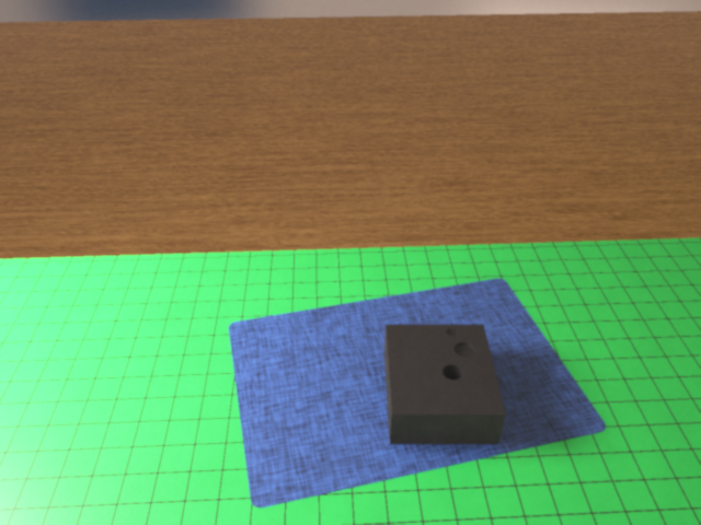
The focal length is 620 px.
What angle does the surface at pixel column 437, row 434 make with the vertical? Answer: 0 degrees.
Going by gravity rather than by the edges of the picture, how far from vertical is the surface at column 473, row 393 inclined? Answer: 90 degrees.
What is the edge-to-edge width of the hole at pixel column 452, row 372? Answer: 23 mm.
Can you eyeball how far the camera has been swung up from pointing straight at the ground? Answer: 52 degrees.
